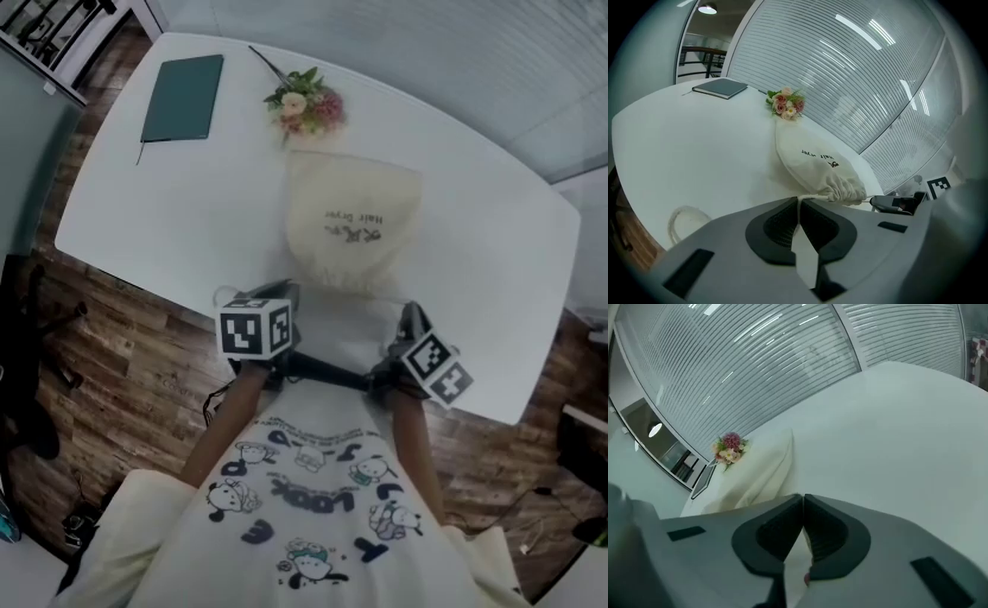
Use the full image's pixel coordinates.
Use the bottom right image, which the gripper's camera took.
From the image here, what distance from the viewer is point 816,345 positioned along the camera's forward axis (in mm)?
307

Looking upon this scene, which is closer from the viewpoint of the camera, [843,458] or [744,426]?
[843,458]

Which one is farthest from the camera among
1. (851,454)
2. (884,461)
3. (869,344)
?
(869,344)

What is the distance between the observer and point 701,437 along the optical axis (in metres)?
0.588

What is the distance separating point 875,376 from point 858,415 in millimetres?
237

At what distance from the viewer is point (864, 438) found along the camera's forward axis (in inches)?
6.70

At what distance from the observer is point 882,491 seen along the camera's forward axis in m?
0.112

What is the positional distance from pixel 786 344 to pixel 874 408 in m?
0.402

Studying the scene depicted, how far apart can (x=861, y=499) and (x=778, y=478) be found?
15.0cm

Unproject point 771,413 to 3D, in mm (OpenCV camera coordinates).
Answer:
(-127, -201, 507)

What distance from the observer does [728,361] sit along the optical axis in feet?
1.089

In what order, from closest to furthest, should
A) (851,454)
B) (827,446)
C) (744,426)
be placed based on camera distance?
(851,454) < (827,446) < (744,426)

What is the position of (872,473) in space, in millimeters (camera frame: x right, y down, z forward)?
(97, 25, 132)

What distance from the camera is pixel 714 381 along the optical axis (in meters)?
0.383

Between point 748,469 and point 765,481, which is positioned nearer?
point 765,481

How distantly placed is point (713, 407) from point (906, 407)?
2.416 feet

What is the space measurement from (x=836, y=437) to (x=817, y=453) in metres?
0.050

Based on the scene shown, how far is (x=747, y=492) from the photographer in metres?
0.239

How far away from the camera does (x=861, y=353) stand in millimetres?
298

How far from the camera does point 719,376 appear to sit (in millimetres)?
372

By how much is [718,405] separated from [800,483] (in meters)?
0.573

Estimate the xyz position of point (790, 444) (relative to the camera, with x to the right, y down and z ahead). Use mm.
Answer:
(-18, -27, 274)

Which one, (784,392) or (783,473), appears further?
(784,392)
